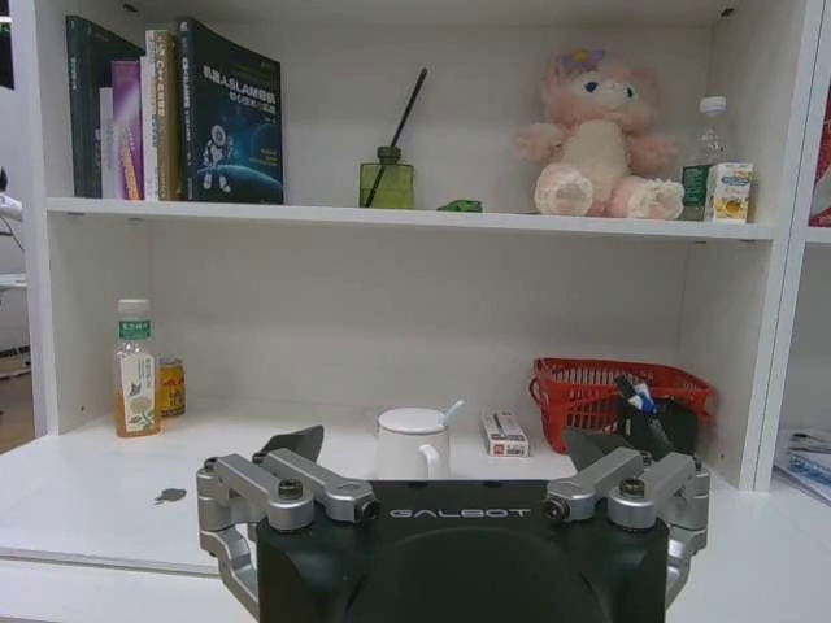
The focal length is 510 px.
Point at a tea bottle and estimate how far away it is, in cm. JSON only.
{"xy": [134, 370], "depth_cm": 74.4}
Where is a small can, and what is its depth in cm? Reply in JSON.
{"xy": [170, 387], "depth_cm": 83.2}
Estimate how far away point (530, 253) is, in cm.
88.7
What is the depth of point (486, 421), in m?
0.839
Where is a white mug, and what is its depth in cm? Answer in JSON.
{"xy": [413, 443], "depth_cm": 57.5}
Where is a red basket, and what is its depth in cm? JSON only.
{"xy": [584, 391], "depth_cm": 73.7}
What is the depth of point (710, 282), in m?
0.784
